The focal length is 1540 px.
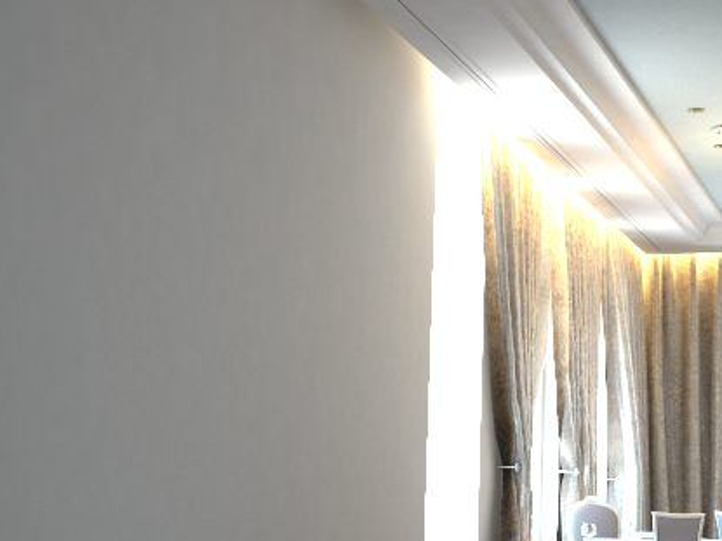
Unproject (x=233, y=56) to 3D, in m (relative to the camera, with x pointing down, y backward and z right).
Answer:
(-1.09, -7.81, -0.64)

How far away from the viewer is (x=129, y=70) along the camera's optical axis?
6.77 metres

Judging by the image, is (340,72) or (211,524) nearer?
(211,524)

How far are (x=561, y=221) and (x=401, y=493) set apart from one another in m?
4.77

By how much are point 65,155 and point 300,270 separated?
2560 mm

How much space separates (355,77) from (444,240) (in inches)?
124

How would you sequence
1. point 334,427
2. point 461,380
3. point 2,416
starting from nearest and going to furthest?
point 2,416
point 334,427
point 461,380

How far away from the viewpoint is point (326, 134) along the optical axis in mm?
9018

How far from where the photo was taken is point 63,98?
6.24 m

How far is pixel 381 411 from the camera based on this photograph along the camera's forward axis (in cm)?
991

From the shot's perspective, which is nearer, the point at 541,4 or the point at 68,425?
the point at 68,425

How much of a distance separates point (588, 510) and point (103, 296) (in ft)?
26.7

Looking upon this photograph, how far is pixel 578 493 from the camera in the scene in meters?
14.7

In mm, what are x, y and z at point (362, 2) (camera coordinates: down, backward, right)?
(-1679, -9644, 11)

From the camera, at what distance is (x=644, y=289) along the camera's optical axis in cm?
1844

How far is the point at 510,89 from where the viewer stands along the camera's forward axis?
10874mm

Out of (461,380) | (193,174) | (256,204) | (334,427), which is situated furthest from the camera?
(461,380)

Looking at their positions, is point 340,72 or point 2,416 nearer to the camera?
point 2,416

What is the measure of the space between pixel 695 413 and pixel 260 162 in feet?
35.6

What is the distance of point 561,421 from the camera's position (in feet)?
48.0

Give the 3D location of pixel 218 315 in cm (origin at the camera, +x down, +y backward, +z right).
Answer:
(22, -761, -70)

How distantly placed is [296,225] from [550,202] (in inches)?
228

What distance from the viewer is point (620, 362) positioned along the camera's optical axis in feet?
54.6
